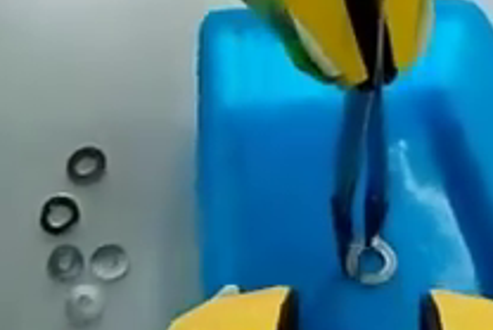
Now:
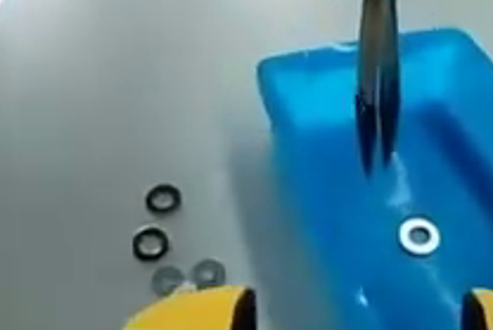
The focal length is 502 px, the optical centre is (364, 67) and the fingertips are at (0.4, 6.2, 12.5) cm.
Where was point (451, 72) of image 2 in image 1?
[462, 59]
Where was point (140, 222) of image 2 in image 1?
[55, 190]
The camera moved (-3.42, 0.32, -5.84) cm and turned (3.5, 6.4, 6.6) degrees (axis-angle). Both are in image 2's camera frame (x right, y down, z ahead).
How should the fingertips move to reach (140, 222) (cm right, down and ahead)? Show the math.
In image 1: (55, 190)
Lens distortion: too large to triangulate
Depth ≈ 22.4 cm
Right of the camera ≈ -11.1 cm
Down from the camera ≈ 7.7 cm
Offset = (right, down, depth) − fingertips = (-11.1, 7.7, 22.4) − (0.4, 6.2, 12.5) = (-11.5, 1.5, 9.9) cm
Would closing now pinch that exact spot? no
